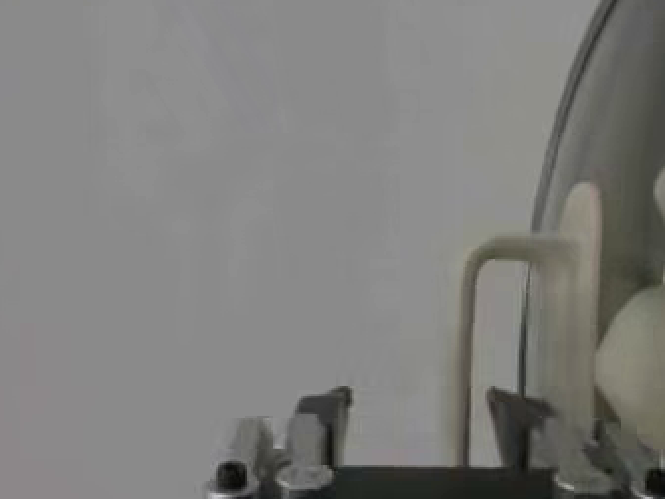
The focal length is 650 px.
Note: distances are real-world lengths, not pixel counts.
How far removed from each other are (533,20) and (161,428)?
1.547 ft

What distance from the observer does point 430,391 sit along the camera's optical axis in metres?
0.55

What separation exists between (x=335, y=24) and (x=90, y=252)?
0.29m

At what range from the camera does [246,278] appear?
570 millimetres

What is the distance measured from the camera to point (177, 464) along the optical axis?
0.56 meters

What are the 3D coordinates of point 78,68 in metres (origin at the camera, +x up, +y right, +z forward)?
(0.155, -0.216, 0.582)

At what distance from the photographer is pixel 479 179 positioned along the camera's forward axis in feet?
1.83

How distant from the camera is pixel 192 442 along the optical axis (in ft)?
1.85

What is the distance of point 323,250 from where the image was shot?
56.6 cm

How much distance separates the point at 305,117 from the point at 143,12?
16.5 centimetres

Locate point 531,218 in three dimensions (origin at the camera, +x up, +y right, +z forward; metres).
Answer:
(0.027, 0.173, 0.550)

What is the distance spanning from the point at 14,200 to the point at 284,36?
0.27 meters

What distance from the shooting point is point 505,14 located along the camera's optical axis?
549mm

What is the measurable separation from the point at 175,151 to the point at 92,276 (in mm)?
128

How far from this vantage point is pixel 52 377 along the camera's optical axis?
57.9 cm

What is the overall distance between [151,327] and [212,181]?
13.5 centimetres

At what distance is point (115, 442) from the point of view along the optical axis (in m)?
0.57

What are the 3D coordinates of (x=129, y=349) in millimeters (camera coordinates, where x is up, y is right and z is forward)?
(-85, -170, 574)
